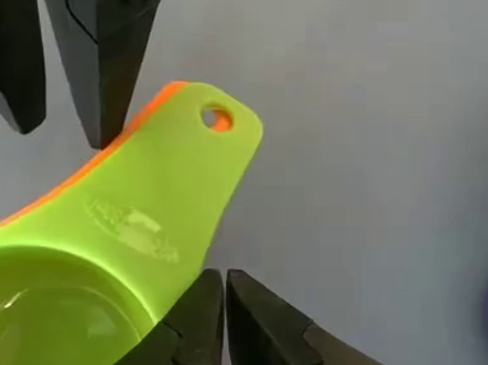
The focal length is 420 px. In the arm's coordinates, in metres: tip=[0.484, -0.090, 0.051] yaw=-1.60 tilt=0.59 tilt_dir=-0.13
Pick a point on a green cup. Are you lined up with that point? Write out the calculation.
Green cup: pixel (30, 319)
Going straight down, the gripper lands at: (206, 293)
Offset right in the picture ~ -0.052 m
Offset up in the picture ~ -0.009 m
Picture right, in the arm's axes = (cos(yaw), sin(yaw)) = (cos(-1.60), sin(-1.60)) = (-0.029, -1.000)
Picture up, in the arm's axes = (-sin(yaw), cos(yaw)) = (1.000, -0.029)
Move = offset right * picture right + offset up * picture up = -0.052 * (-0.029, -1.000) + (-0.009) * (1.000, -0.029) = (-0.007, 0.052) m
New position = tip + move = (0.484, -0.090) + (-0.007, 0.052) = (0.477, -0.038) m
Distance to move = sqrt((-0.007)**2 + 0.052**2) = 0.052 m
Lined up (within 0.02 m)? 0.052 >= 0.02, so no
